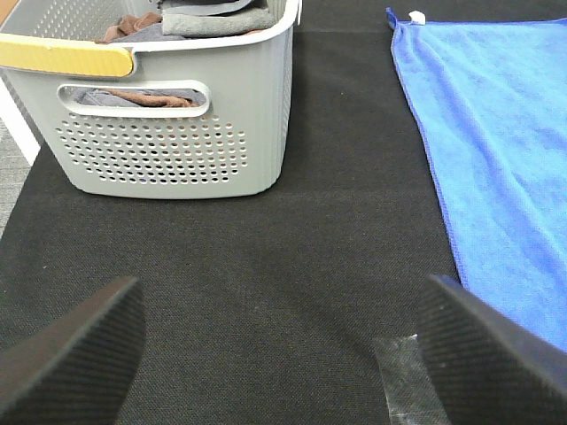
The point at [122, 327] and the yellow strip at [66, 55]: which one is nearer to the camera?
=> The point at [122, 327]
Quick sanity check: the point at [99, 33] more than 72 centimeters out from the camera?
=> No
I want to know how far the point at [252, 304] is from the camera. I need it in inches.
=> 15.1 inches
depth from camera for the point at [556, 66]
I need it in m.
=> 0.610 meters
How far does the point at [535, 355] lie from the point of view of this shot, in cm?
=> 7.9 centimeters
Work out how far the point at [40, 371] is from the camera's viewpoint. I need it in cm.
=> 7.3 centimeters
